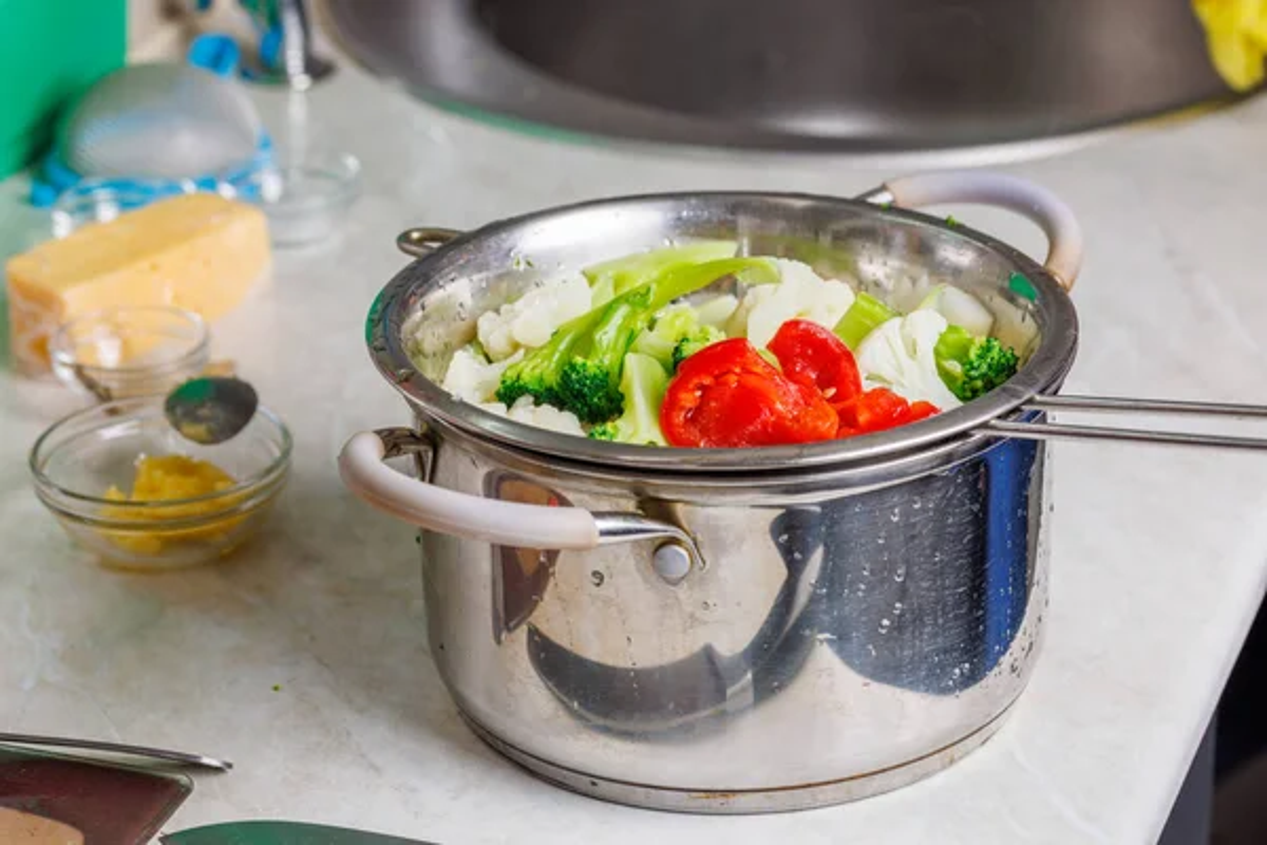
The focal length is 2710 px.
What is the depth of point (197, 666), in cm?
89.1
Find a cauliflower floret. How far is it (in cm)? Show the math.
Pixel: (788, 303)
Edges: (727, 324), (852, 288)
Span in pixels = √((852 − 727)² + (324 − 288)²) = 130 px
Real span ≈ 4.2 cm
Depth = focal length × real span ÷ span in pixels = 2710 × 4.2 ÷ 130 = 87.6 cm
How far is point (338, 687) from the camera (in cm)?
88.0
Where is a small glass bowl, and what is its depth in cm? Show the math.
Pixel: (155, 522)
Edges: (32, 478), (279, 491)
Span in pixels = √((279 − 32)² + (491 − 478)²) = 247 px
Real span ≈ 8.7 cm
Depth = focal length × real span ÷ span in pixels = 2710 × 8.7 ÷ 247 = 95.5 cm
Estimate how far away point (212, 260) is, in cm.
112.0
